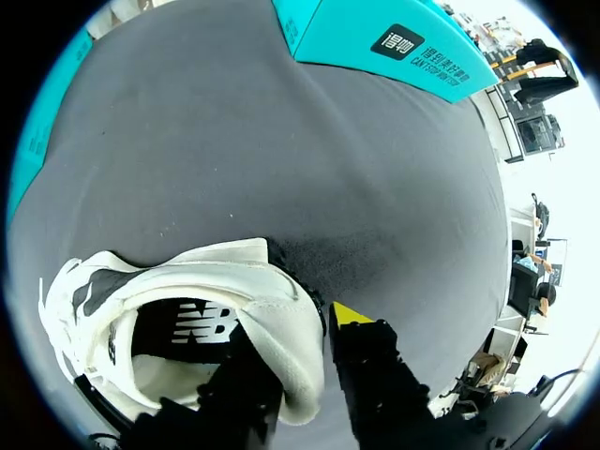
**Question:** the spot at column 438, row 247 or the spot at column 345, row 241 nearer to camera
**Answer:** The spot at column 345, row 241.

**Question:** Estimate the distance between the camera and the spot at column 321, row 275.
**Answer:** About 173 mm.

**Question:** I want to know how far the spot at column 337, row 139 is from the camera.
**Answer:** About 180 mm.

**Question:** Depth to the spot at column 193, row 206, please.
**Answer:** About 136 mm.

